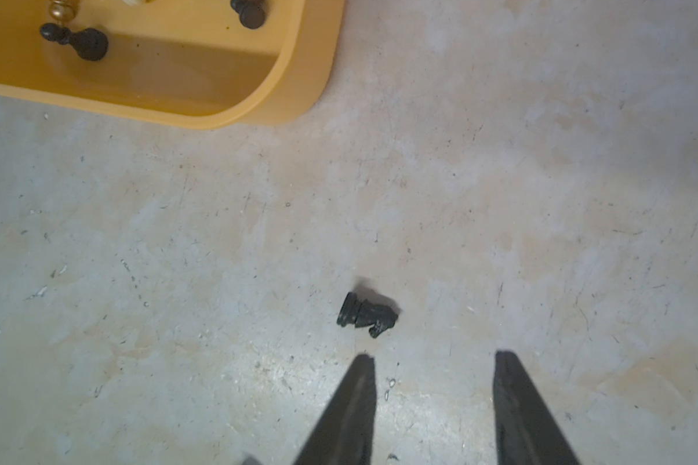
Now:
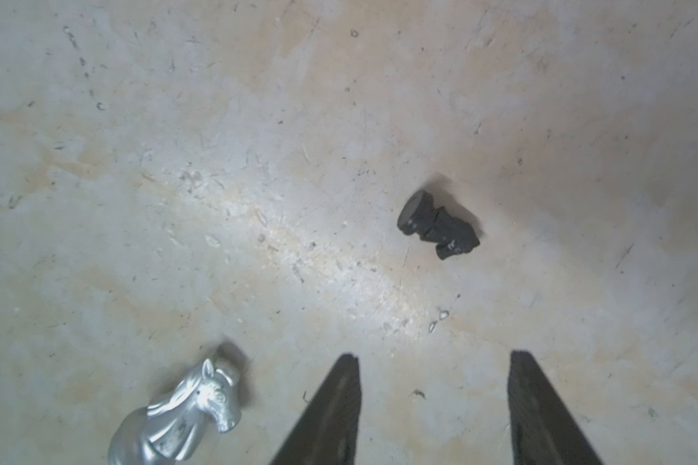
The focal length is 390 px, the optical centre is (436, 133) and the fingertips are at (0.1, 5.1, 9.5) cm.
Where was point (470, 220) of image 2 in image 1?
[388, 303]
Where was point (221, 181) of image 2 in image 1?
[225, 330]
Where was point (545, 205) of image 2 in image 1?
[434, 275]
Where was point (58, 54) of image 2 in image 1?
[119, 279]
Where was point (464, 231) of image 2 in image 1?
[383, 311]
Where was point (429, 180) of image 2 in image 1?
[356, 283]
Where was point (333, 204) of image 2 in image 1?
[298, 322]
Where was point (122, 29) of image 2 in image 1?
[154, 250]
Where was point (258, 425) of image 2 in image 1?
out of view
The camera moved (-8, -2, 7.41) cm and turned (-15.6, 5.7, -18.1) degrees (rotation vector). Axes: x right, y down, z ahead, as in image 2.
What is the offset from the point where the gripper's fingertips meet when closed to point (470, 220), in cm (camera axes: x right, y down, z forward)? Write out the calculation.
Match in image 1: (388, 303)
Lens distortion: small
With the camera's turn undone = (388, 303) rotated by (15.6, -5.7, 18.1) degrees = (321, 164)
Disparity in x = 321 - 470 = -149 px
Pixels from centre = 321 - 436 = -115 px
Depth = (focal length * move right - pixels from centre * move ahead) / disparity = (390 * (-8) - (-115) * 7.41) / (-149) = (-3120 - (-852.15)) / (-149) = -2267.85 / (-149) = 15.2 cm
Right of the camera ≈ 1.3 cm
Down from the camera ≈ 3.2 cm
From the fingertips = (right, down, depth) - fingertips = (1.3, 3.2, 15.2) - (0.1, 5.1, 9.5) = (1.2, -1.9, 5.7) cm
Between the fingers? no
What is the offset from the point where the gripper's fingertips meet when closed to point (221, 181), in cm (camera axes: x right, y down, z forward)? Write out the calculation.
Match in image 1: (225, 330)
Lens distortion: small
With the camera's turn undone = (225, 330) rotated by (15.6, -5.7, 18.1) degrees = (155, 142)
Disparity in x = 155 - 221 = -66 px
Pixels from centre = 155 - 436 = -281 px
Depth = (focal length * move right - pixels from centre * move ahead) / disparity = (390 * (-8) - (-281) * 7.41) / (-66) = (-3120 - (-2082.21)) / (-66) = -1037.79 / (-66) = 15.7 cm
Right of the camera = (x - centre x) * depth / focal length = (221 - 436) * 15.7 / 390 = -8.7 cm
Down from the camera = (y - centre y) * depth / focal length = (181 - 133) * 15.7 / 390 = 1.9 cm
From the fingertips = (right, down, depth) - fingertips = (-8.7, 1.9, 15.7) - (0.1, 5.1, 9.5) = (-8.8, -3.2, 6.2) cm
Between the fingers? no
